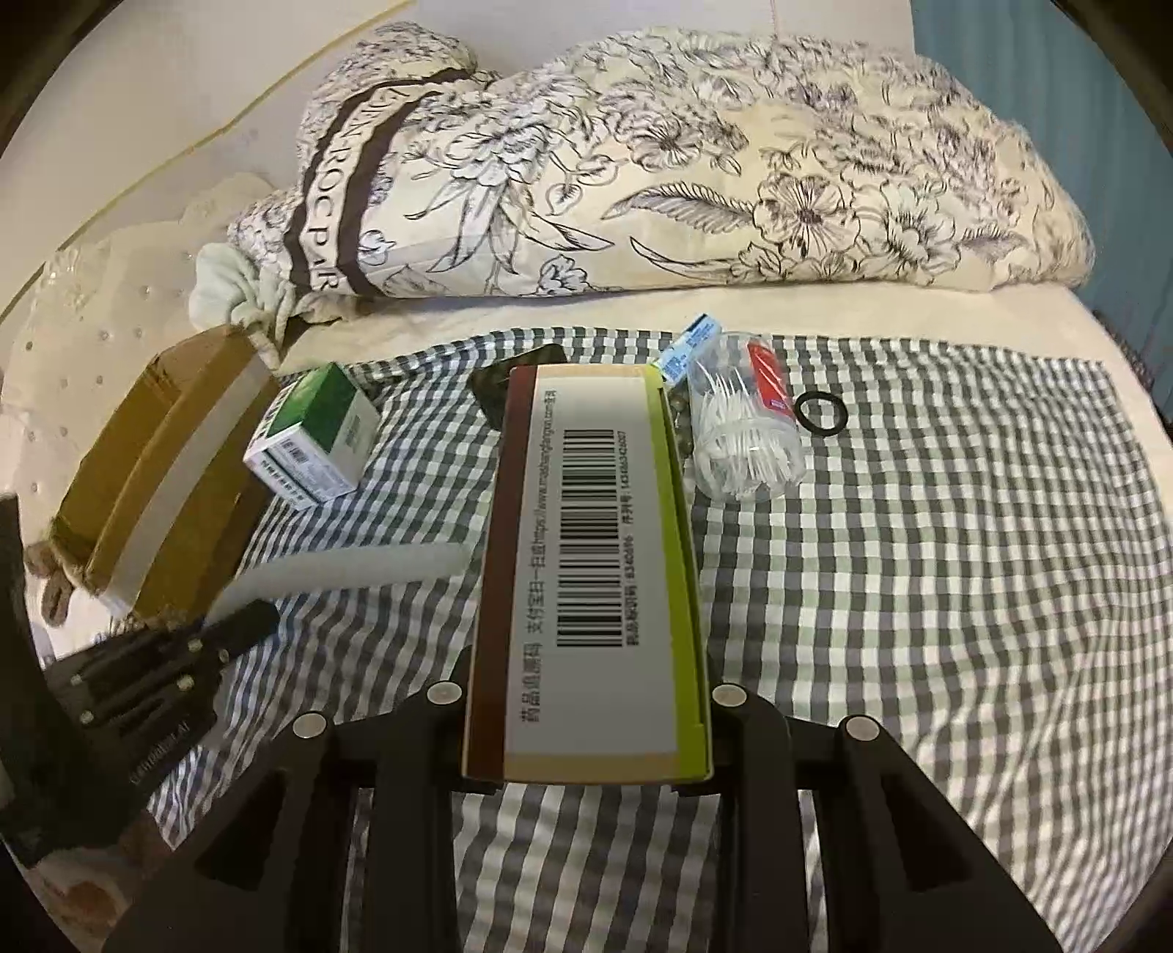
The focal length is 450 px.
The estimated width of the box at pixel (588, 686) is 42 mm.
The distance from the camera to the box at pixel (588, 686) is 75 mm.
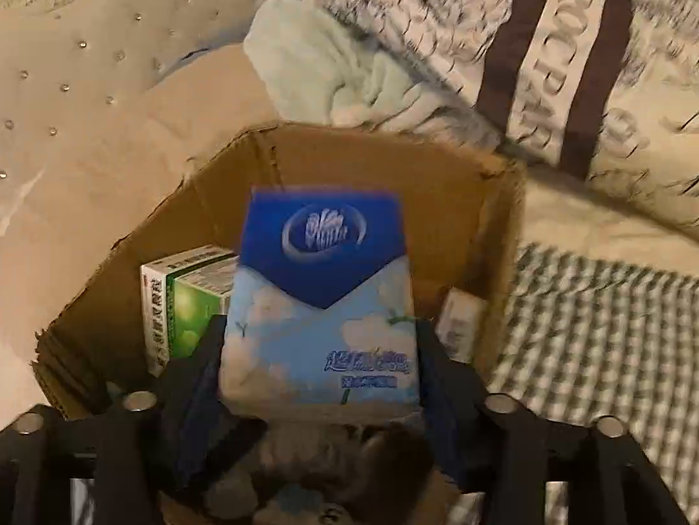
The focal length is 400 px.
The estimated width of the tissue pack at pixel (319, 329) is 49 mm.
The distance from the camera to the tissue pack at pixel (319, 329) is 99 mm.
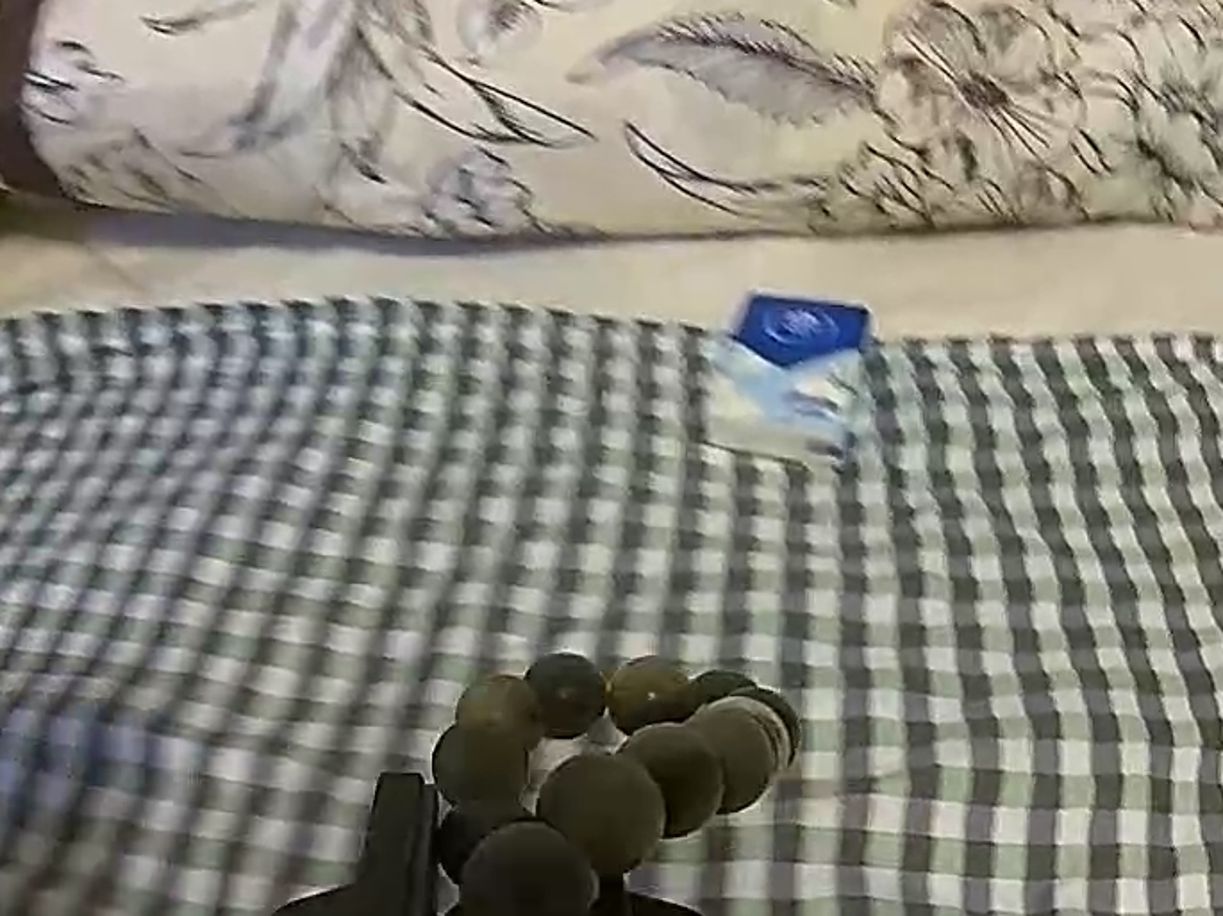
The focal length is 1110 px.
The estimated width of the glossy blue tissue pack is 60 mm.
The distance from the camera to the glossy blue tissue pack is 401 mm.
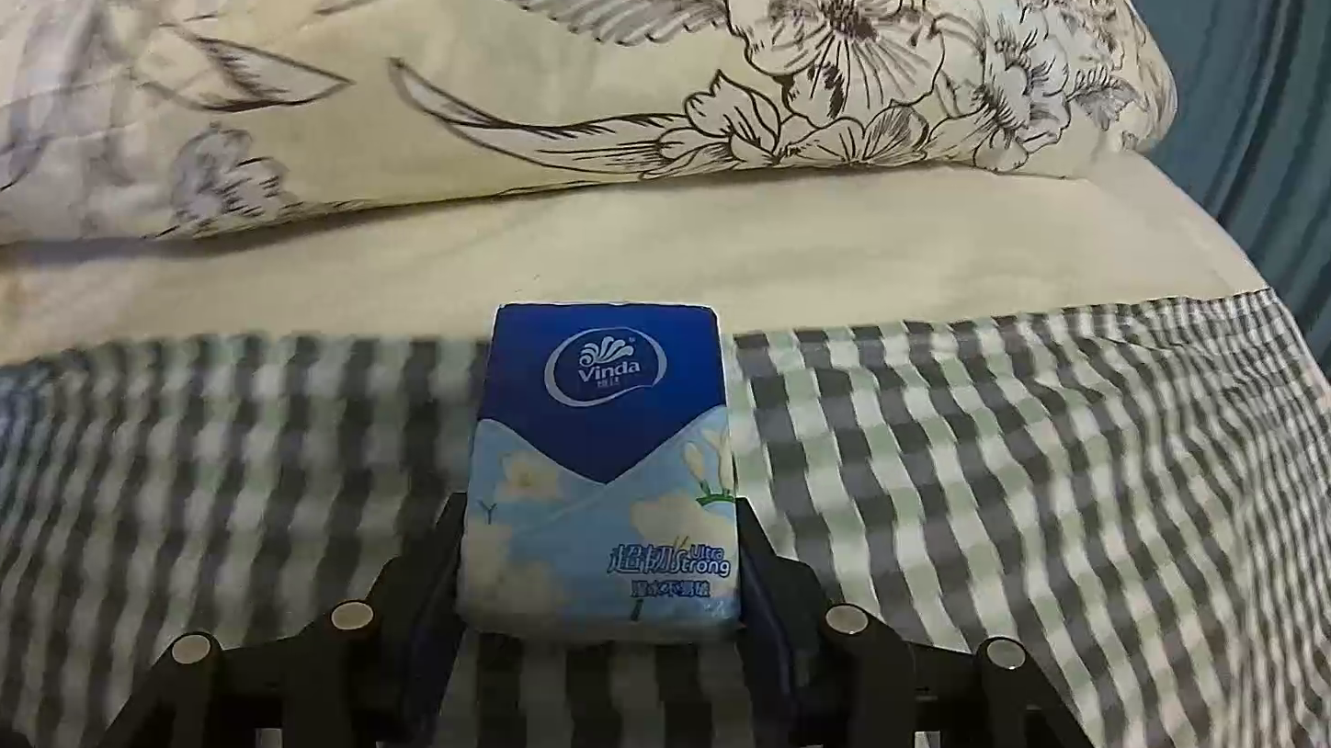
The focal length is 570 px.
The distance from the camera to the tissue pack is 96 mm.
